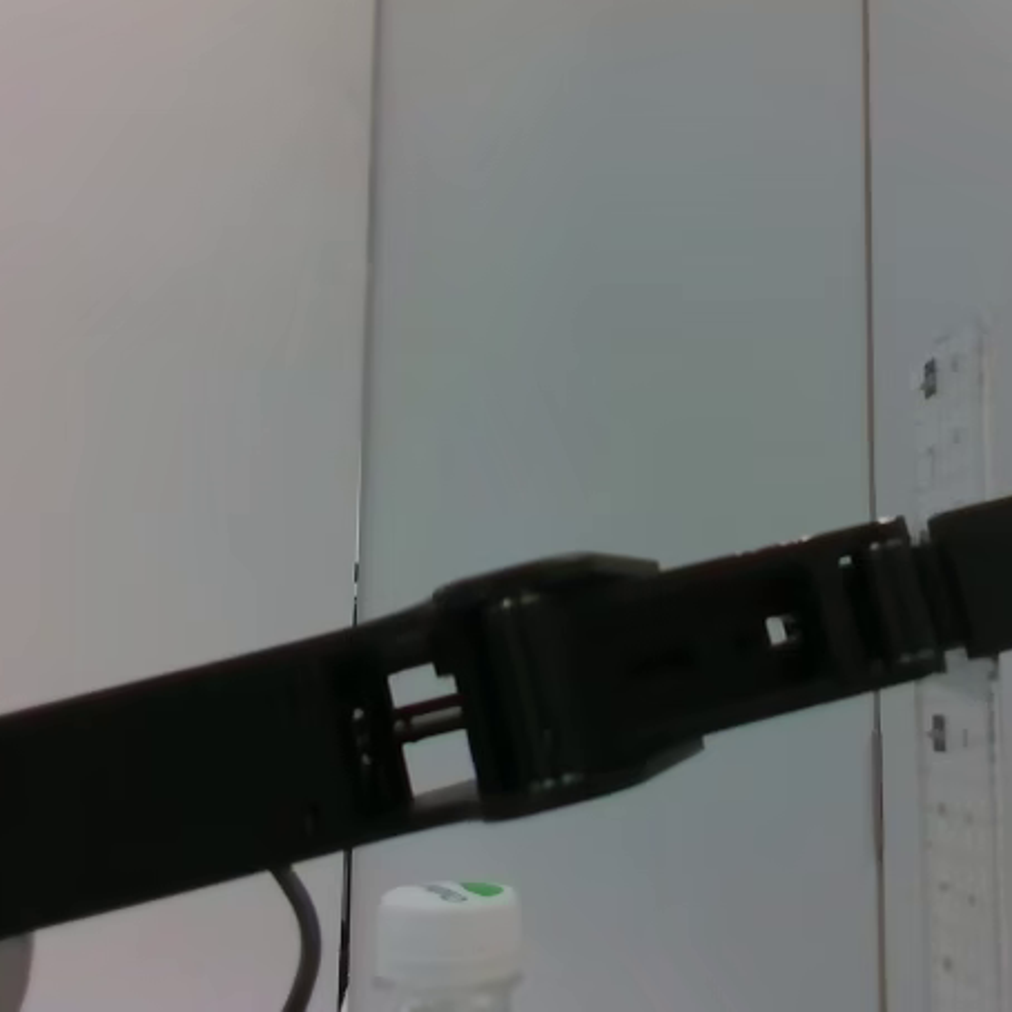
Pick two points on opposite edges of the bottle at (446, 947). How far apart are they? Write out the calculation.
Physical span ≈ 3.1 cm
Edge pixels: (375, 947), (520, 947)
Span in pixels = 520 - 375 = 145 px
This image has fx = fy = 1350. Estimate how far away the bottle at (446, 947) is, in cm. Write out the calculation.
Distance from the camera = focal length × physical span / span in pixels = 1350 × 3.1 / 145 = 28.9 cm
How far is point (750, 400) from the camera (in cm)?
60.4
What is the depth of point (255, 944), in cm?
78.1
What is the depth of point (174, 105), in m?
0.79
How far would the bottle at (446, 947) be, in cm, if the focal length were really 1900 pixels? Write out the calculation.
Distance from the camera = focal length × physical span / span in pixels = 1900 × 3.1 / 145 = 40.6 cm
